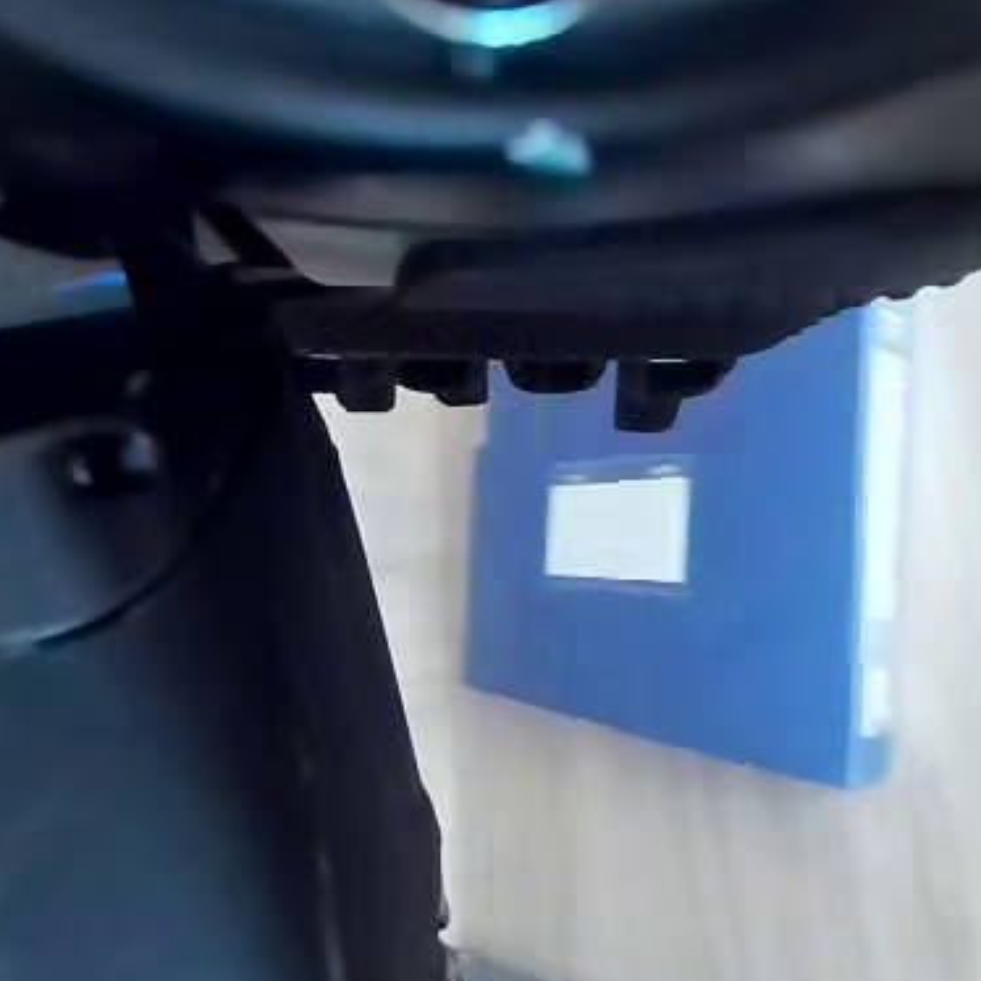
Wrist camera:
the white label at pixel x=615, y=531 grip opening: 4 centimeters.
